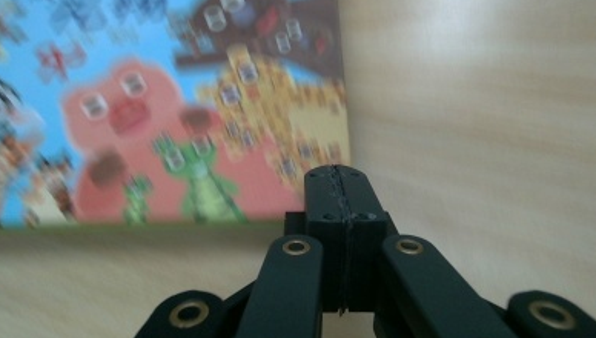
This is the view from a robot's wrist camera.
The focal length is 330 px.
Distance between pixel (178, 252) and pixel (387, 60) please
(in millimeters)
approx 132 mm

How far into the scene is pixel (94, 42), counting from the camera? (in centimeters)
Roughly 16.0 cm from the viewpoint.

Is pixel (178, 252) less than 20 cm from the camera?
Yes

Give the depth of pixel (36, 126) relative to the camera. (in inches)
Around 5.2 in.

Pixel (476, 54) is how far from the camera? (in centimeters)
Roughly 16.4 cm.

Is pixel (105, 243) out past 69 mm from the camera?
Yes

